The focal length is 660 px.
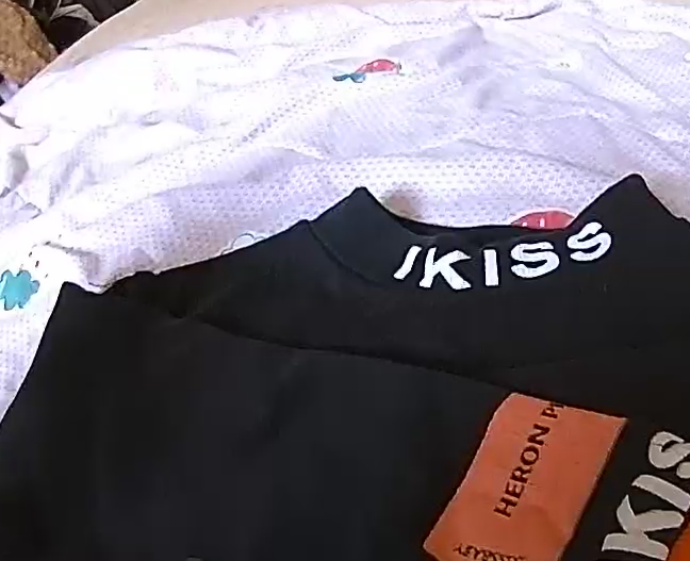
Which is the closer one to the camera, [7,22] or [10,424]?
[10,424]

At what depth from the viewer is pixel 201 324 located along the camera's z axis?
0.285m

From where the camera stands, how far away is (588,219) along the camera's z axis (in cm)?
26.8

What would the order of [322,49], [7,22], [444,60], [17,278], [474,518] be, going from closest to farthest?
[474,518] → [17,278] → [444,60] → [322,49] → [7,22]

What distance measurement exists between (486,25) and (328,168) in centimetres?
25.9

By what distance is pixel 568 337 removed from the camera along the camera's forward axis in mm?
228

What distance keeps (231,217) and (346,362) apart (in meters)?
0.155

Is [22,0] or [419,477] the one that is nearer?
[419,477]

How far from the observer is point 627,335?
0.220 m

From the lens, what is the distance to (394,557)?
17.7 cm

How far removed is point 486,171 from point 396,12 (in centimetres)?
30.0

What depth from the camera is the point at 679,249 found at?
0.241m

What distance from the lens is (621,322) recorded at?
226 mm

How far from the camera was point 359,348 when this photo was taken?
0.255 m

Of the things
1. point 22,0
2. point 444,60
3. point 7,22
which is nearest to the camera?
point 444,60

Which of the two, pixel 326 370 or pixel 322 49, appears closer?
pixel 326 370

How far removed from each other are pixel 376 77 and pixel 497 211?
19.7 cm

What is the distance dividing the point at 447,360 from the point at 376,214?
0.092m

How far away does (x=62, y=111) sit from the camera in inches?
23.96

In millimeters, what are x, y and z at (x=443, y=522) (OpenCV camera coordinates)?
(28, 71, 181)

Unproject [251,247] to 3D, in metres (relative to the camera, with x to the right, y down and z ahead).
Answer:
(-0.047, -0.017, 0.325)

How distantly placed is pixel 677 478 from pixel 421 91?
1.112ft

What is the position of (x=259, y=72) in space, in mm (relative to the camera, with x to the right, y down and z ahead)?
(-78, -176, 535)
